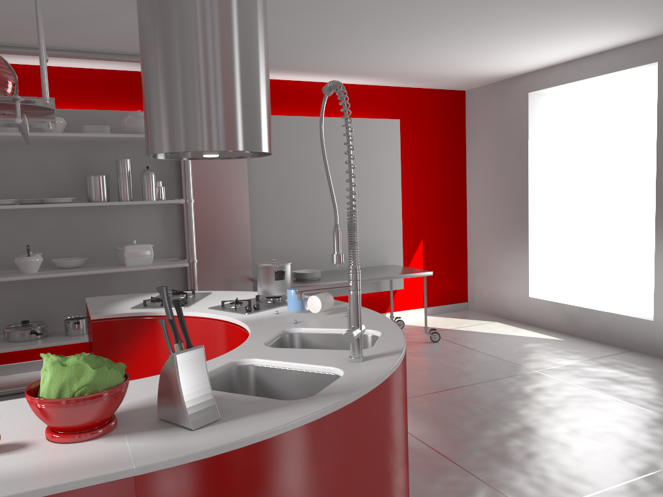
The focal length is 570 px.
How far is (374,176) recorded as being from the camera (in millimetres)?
5938

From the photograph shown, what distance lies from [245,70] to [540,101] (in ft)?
13.6

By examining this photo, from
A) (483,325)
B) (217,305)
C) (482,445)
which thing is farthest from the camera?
(483,325)

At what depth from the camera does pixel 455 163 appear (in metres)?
6.73

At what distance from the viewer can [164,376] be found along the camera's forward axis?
1394 millimetres

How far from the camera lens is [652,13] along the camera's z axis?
397 cm

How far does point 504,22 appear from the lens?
4.06m

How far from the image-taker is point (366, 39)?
4.38 m

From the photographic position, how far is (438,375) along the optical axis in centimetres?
447

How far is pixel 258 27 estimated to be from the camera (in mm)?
2812

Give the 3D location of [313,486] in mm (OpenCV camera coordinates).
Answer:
(-46, 600, 1444)

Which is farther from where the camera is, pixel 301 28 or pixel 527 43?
pixel 527 43

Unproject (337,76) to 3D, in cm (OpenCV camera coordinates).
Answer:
(6, -170, 567)

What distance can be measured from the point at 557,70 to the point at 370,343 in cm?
430

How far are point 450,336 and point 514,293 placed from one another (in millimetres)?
1037

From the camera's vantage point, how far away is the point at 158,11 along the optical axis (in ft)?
8.73

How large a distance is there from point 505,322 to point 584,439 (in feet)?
9.79

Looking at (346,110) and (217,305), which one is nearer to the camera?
(346,110)

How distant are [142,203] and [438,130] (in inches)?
142

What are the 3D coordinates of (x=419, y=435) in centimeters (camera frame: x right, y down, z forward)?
(52, 110, 337)

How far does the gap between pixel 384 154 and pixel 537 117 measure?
63.5 inches

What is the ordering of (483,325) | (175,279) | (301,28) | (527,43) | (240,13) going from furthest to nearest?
(483,325) > (175,279) > (527,43) > (301,28) > (240,13)

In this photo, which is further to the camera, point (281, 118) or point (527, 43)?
point (281, 118)
